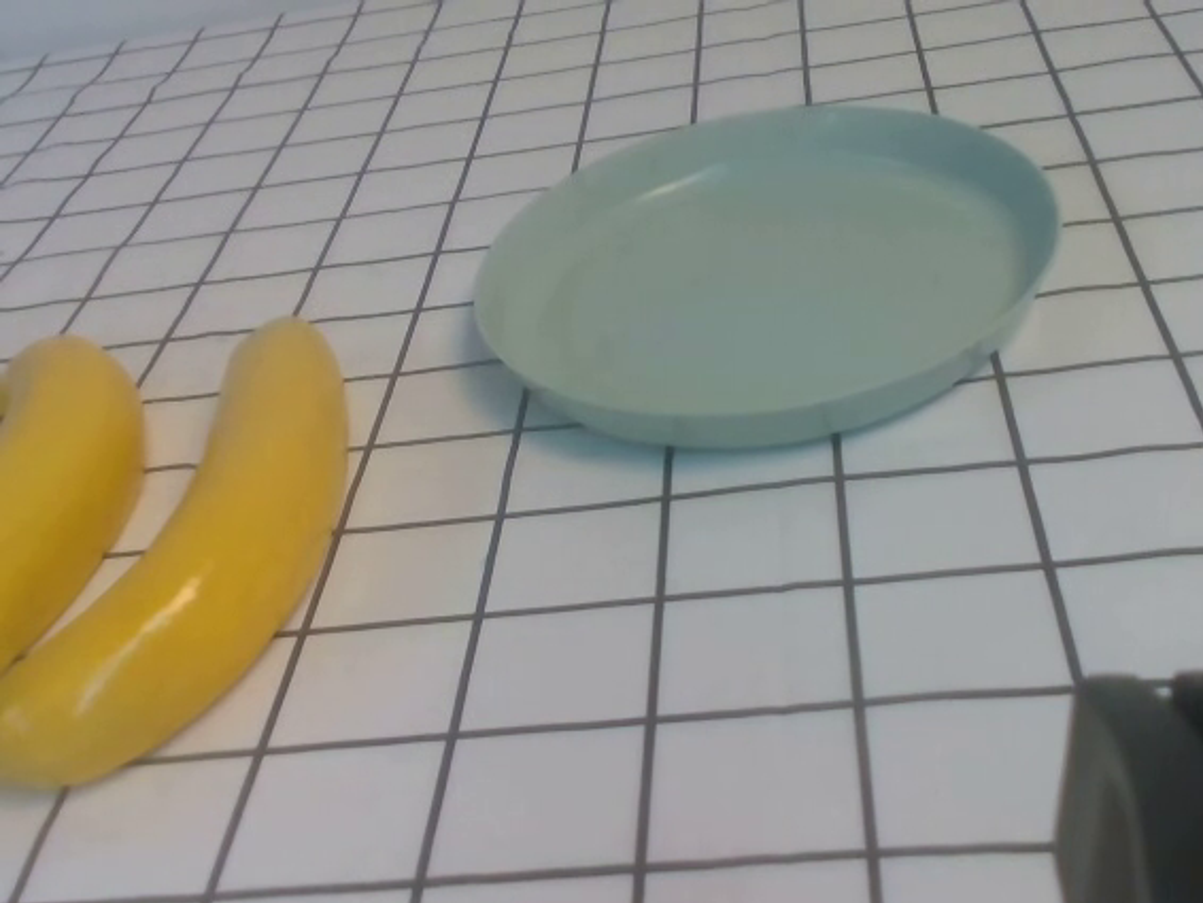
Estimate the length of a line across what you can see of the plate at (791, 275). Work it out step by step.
True size ≈ 20.6 cm
Opposite edges: (478, 323), (1058, 234)
Apparent size = √((1058 - 478)² + (323 - 234)²) = 587 px
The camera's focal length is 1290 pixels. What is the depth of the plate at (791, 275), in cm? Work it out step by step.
Distance from the camera = focal length × true size / apparent size = 1290 × 20.6 / 587 = 45.3 cm
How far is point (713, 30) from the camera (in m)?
0.71
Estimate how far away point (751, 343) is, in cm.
45.4
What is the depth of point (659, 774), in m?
0.32
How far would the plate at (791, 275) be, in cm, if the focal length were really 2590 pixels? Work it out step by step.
Distance from the camera = focal length × true size / apparent size = 2590 × 20.6 / 587 = 90.9 cm
